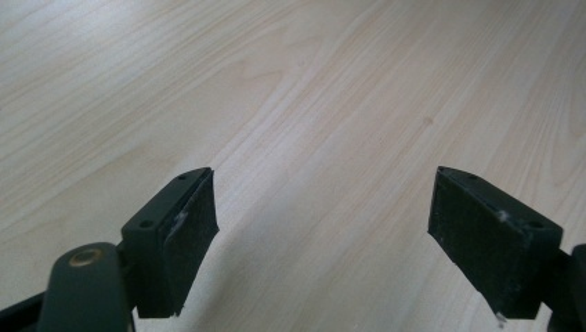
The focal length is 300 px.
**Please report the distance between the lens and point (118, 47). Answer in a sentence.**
It's about 6.8 inches away.

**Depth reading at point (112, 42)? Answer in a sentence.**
It's about 6.9 inches away.

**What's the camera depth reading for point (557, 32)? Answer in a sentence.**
Point (557, 32) sits about 9.1 inches away.

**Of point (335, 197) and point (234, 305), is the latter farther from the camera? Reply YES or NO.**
NO

